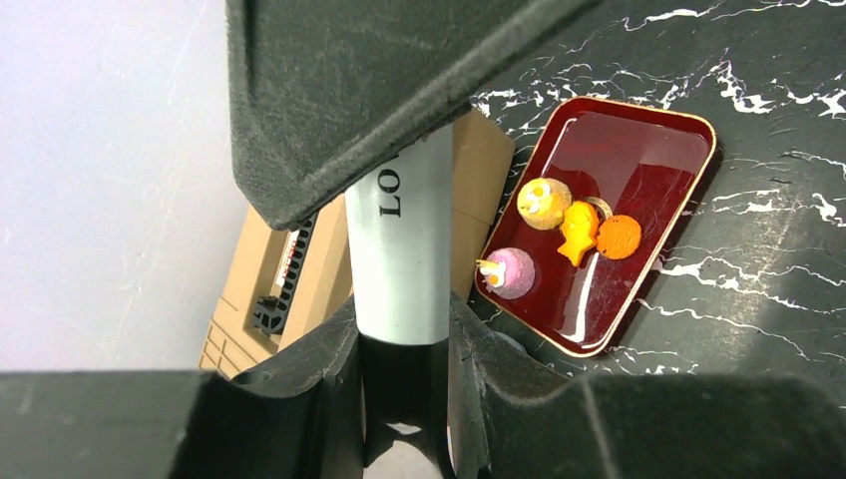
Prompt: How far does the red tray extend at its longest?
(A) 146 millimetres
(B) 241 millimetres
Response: B

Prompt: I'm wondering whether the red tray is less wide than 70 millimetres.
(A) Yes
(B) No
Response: B

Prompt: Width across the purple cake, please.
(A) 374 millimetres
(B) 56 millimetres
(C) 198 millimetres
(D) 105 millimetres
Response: B

